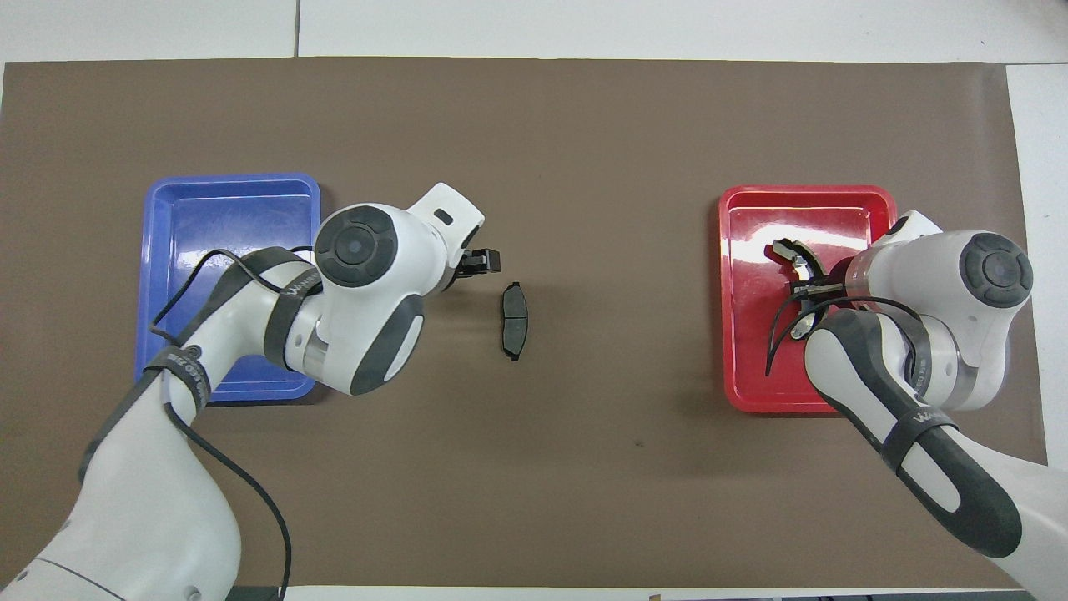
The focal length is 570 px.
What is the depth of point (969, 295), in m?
0.509
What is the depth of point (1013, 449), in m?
0.839
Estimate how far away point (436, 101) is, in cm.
89.3
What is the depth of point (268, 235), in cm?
87.0
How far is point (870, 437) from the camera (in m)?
0.513
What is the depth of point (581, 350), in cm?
84.9
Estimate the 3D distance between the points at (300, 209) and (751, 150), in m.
0.699
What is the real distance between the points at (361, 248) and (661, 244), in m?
0.527
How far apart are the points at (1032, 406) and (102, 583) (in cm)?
110.6
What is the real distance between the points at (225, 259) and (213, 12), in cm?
40.5
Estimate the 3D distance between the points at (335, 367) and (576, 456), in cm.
44.2
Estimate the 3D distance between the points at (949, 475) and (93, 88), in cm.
121.9
